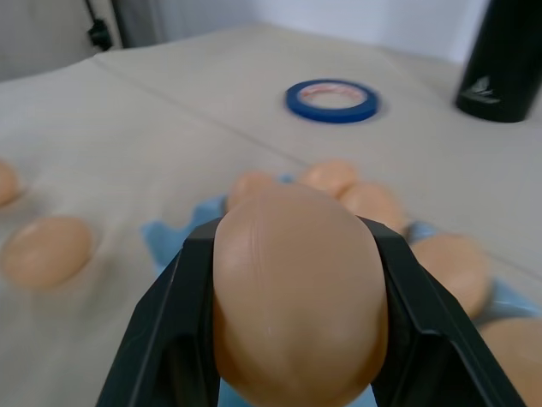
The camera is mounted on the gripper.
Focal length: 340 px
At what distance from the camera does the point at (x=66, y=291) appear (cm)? Somewhere near 20.7 centimetres.
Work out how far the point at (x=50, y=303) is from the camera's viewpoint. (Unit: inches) Approximately 7.9 inches.
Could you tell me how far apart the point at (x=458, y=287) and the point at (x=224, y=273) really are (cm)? Around 13.6 centimetres, point to point.
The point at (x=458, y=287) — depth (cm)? 15.7 centimetres from the camera.
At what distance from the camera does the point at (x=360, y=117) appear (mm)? Around 378 millimetres.
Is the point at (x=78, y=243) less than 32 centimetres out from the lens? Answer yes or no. Yes
